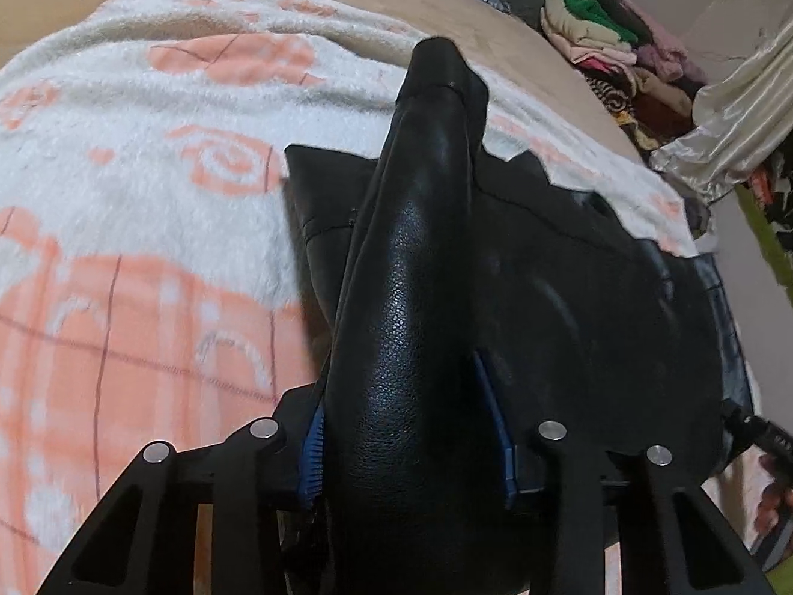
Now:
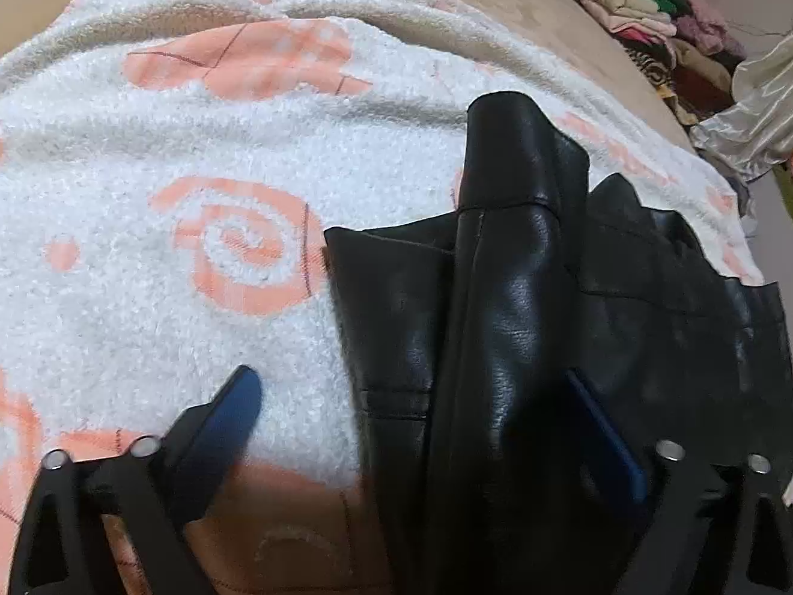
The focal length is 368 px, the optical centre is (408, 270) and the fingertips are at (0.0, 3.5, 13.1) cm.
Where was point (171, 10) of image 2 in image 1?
[184, 19]
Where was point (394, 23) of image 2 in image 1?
[350, 40]
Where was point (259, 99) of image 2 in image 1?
[244, 85]
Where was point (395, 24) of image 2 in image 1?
[351, 41]
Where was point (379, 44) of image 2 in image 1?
[336, 55]
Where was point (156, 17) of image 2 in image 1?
[173, 23]
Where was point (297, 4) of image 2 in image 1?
[276, 23]
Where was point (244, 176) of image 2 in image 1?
[230, 129]
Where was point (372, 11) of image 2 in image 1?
[333, 31]
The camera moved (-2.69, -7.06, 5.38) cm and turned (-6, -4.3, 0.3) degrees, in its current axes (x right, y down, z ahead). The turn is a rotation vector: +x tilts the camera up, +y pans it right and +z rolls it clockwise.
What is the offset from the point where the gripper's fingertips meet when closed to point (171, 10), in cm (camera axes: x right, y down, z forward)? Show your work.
Same point in image 1: (184, 19)
Lens distortion: too large to triangulate
Depth ≈ 15.2 cm
Right of the camera ≈ -15.1 cm
Down from the camera ≈ -16.5 cm
From the fingertips = (right, down, depth) - fingertips = (-15.1, -16.5, 15.2) - (0.0, 3.5, 13.1) = (-15.1, -20.0, 2.1) cm
Between the fingers? no
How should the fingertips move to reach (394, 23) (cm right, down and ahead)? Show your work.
Same point in image 1: (350, 40)
Lens distortion: too large to triangulate
Depth ≈ 24.5 cm
Right of the camera ≈ -1.1 cm
Down from the camera ≈ -19.7 cm
From the fingertips = (right, down, depth) - fingertips = (-1.1, -19.7, 24.5) - (0.0, 3.5, 13.1) = (-1.1, -23.2, 11.4) cm
Between the fingers? no
